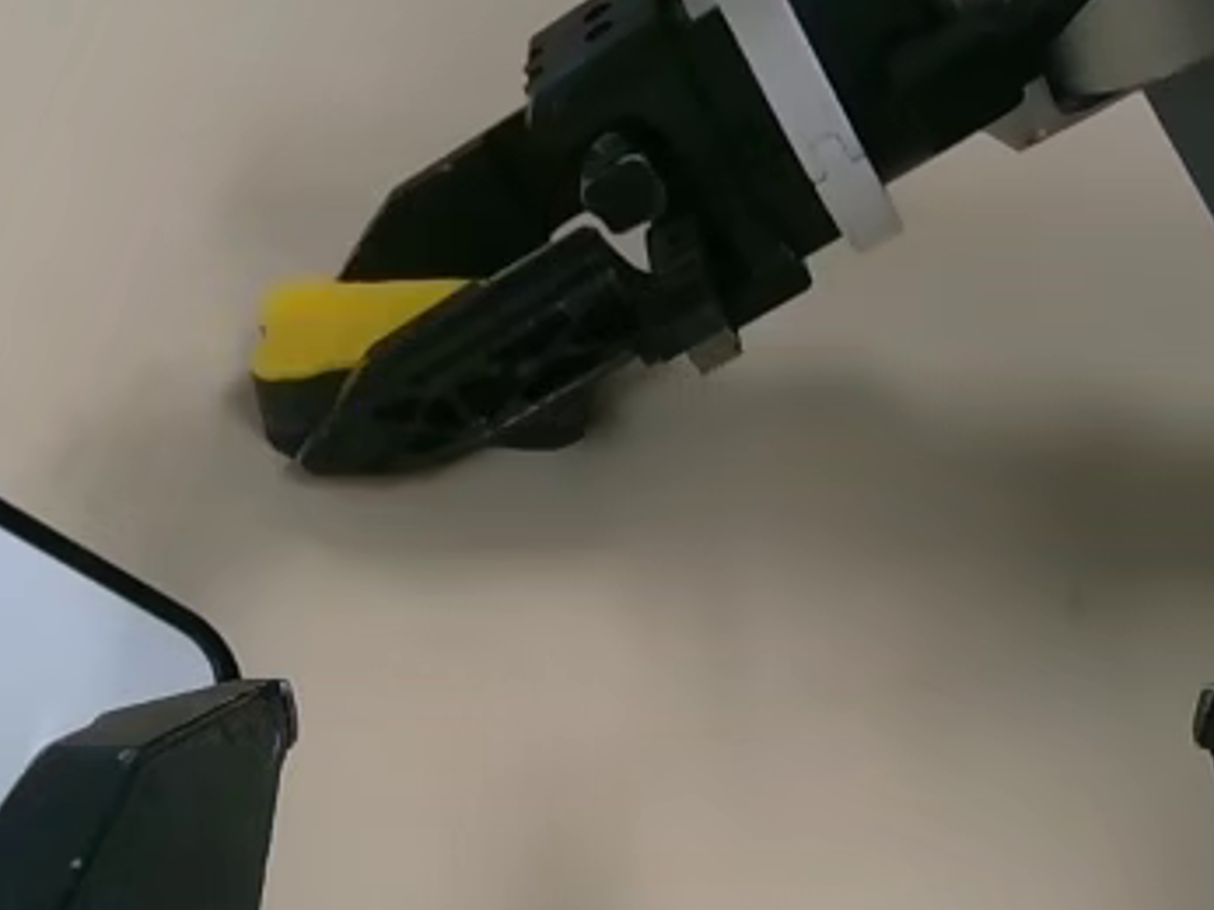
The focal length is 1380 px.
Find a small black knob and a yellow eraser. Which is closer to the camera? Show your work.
Small black knob: at (620, 187), depth ≈ 24.3 cm
Yellow eraser: at (316, 323), depth ≈ 28.4 cm
Comparison: 24.3 < 28.4
Closer: small black knob
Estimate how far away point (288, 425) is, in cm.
29.0
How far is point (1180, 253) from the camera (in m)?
0.367
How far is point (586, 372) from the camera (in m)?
0.268
